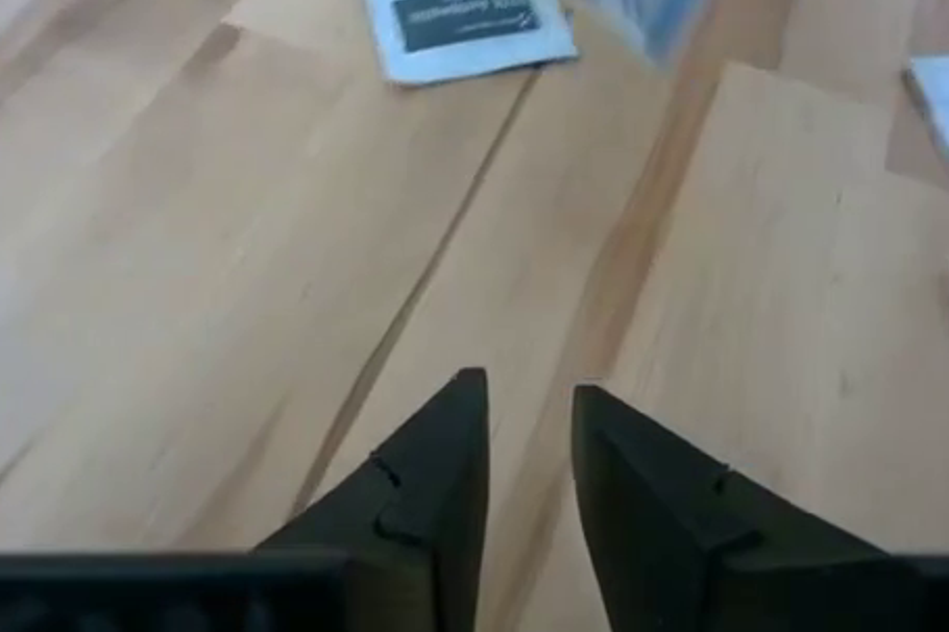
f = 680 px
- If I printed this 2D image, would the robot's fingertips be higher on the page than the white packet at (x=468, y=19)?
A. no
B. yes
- A
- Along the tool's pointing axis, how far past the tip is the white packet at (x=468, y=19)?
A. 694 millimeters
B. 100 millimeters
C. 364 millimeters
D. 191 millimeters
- B
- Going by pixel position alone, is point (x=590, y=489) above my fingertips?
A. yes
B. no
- B
